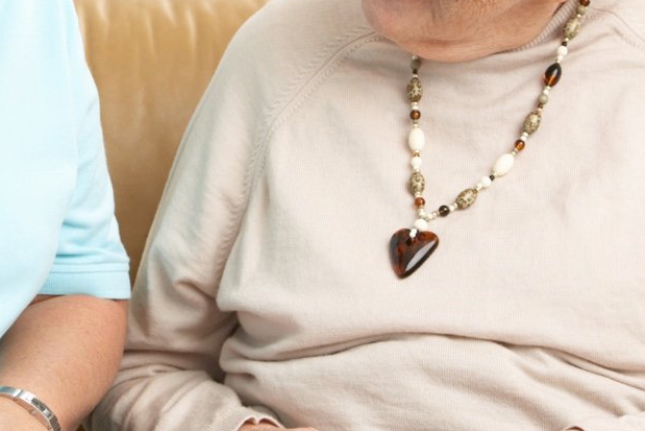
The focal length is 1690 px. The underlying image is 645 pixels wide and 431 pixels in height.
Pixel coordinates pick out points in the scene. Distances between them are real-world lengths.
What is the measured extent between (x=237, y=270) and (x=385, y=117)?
21 cm

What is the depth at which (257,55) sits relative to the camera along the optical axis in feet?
5.49

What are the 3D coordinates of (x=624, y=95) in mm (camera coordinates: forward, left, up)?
(1619, -283, 113)

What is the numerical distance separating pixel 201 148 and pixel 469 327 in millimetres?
316

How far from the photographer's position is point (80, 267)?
158 cm

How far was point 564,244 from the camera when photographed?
1573 millimetres

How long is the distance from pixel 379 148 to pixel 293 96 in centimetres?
10

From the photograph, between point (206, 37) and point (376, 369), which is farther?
point (206, 37)

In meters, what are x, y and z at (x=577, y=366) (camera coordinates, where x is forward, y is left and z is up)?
(1.59, -0.23, -0.14)

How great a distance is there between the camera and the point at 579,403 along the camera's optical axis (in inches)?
61.8

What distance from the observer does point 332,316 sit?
157cm

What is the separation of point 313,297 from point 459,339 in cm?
14

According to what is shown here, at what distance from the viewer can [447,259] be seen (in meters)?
1.58

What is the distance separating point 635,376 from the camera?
160cm

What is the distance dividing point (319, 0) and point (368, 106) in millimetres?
133

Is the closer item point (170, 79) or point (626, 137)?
point (626, 137)

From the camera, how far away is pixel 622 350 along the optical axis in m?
1.58

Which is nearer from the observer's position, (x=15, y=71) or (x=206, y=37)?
(x=15, y=71)

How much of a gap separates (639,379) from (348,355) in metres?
0.27

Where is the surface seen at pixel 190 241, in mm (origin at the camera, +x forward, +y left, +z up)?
(1642, 128, -25)

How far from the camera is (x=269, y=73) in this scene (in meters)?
1.66
